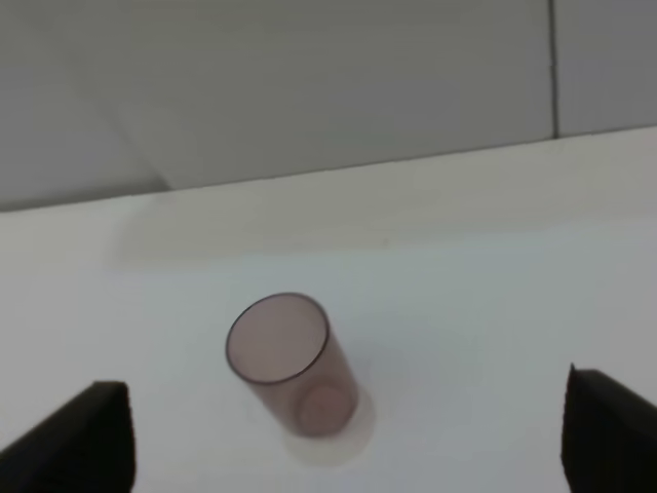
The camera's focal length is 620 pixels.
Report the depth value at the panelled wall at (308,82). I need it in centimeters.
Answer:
About 55.1 cm.
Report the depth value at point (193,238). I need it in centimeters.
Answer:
About 61.4 cm.
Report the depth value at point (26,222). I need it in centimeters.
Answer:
About 70.5 cm.
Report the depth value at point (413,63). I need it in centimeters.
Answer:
About 52.7 cm.
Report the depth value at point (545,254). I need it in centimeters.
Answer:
About 49.3 cm.
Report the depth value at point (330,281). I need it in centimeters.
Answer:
About 53.1 cm.
